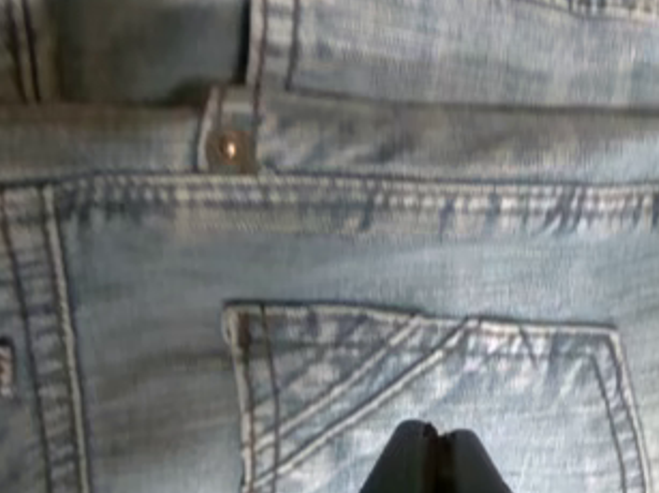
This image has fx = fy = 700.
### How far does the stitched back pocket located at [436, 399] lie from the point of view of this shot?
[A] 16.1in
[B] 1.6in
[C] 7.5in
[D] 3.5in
C

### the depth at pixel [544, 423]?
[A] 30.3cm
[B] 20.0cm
B

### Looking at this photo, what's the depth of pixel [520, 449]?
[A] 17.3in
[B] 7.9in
B

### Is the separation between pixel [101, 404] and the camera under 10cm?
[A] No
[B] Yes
A

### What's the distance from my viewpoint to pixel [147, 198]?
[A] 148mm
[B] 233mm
A

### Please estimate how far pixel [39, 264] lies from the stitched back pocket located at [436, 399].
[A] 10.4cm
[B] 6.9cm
A

